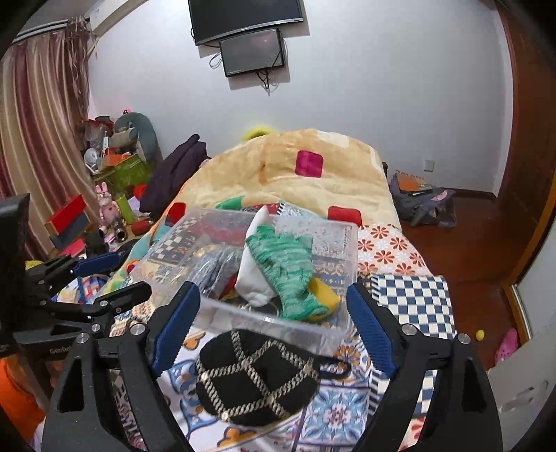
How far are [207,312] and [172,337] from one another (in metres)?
0.144

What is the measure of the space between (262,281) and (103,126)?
210.3cm

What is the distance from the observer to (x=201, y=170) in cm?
78.4

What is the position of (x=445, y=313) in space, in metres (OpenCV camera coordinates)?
(0.242, 0.114, 0.209)

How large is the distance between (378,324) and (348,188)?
56.8cm

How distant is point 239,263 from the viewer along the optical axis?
25.4 centimetres

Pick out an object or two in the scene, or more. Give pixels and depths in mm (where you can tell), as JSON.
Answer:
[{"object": "clear bin", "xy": [351, 278]}, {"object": "green knit glove", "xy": [288, 264], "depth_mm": 219}]

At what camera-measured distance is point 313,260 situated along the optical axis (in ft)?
1.054

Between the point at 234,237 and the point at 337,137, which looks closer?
the point at 234,237

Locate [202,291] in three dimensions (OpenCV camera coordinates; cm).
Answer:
(-7.6, 6.6, 22.1)

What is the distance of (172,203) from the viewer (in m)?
0.704

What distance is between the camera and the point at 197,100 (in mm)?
1298

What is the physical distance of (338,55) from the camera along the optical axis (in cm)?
95.8

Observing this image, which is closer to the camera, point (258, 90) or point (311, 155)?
point (311, 155)

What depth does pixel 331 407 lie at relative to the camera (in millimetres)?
154

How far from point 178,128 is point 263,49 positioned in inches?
35.31

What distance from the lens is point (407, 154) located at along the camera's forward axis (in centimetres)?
126.6
